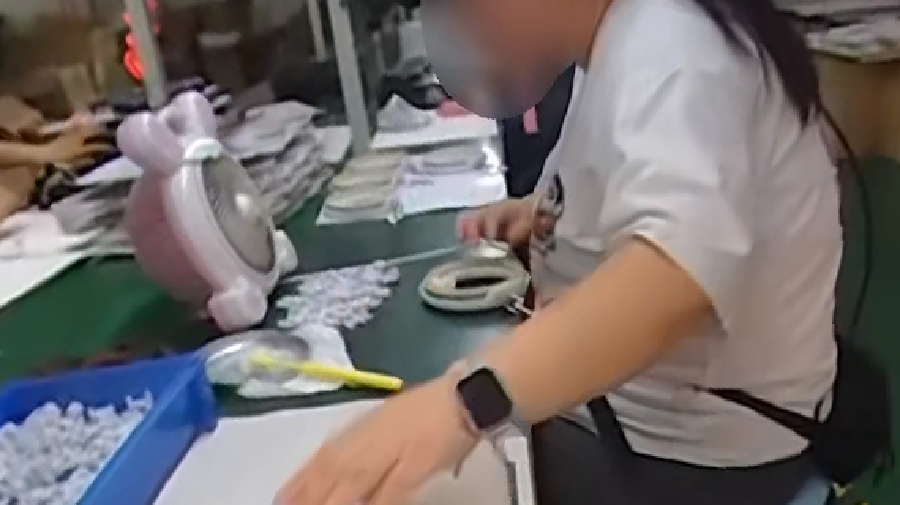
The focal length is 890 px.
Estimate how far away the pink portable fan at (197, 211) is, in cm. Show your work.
Edge pixels: (134, 113), (258, 323)
Physical size ~ 30.3 cm
Size in the image = sqrt((258 - 134)**2 + (323 - 113)**2) = 244 px
Depth = focal length * physical size / size in the image = 890 * 30.3 / 244 = 110.5 cm
